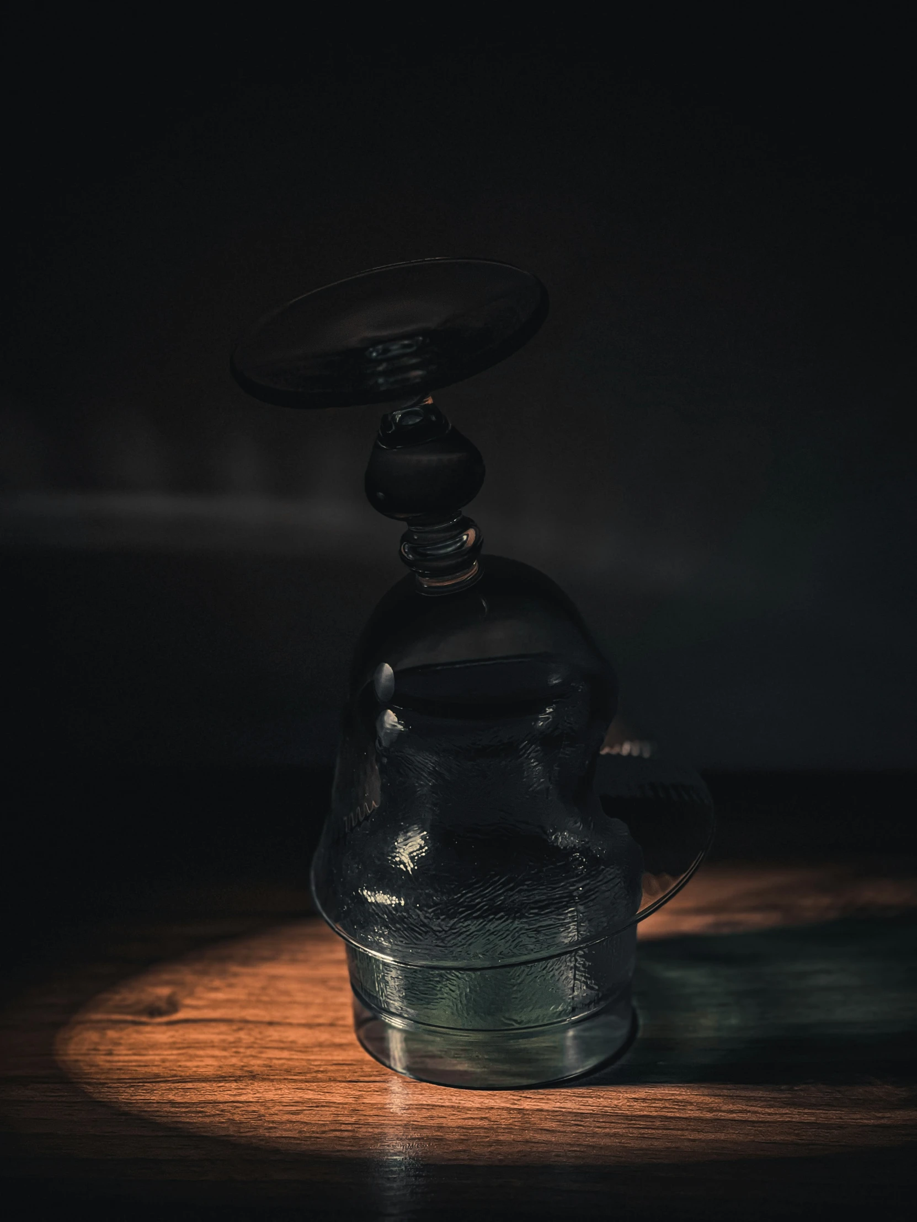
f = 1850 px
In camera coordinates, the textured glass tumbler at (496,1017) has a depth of 444 millimeters.
